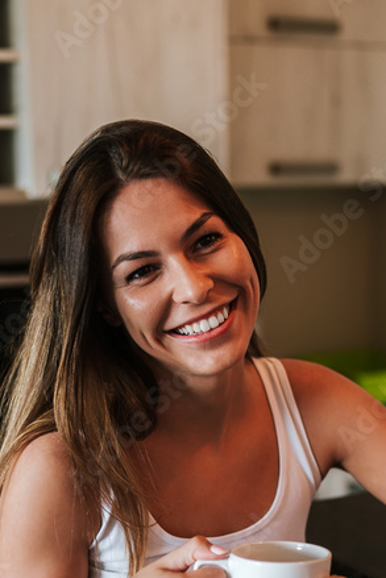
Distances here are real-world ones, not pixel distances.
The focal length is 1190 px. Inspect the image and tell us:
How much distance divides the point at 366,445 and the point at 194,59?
4.79 ft

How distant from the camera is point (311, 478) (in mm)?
1457

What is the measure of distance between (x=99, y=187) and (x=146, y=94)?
4.45 ft

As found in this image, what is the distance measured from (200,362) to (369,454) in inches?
10.3

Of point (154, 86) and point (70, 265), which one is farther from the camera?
point (154, 86)

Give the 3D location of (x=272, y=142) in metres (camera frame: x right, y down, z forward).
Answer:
(0.21, -0.38, 3.12)

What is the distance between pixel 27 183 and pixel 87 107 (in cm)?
21

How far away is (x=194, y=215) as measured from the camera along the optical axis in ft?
4.56

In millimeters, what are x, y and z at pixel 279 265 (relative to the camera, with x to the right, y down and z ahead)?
(254, -68, 3487)

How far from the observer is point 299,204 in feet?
11.4

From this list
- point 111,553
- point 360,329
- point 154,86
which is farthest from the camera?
point 360,329

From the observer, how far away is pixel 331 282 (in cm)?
361

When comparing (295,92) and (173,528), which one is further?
(295,92)

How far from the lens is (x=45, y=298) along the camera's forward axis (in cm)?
141

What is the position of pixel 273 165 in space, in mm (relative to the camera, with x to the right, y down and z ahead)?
(210, -319, 3128)

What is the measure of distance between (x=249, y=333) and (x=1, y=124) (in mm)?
1291

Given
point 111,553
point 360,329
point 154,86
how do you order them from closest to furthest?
1. point 111,553
2. point 154,86
3. point 360,329

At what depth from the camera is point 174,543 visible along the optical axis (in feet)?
4.34

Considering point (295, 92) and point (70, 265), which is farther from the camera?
point (295, 92)

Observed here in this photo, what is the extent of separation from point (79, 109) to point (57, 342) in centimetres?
129

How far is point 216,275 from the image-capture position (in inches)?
55.0

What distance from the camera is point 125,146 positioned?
1389 millimetres

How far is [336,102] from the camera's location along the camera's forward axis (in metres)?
3.20
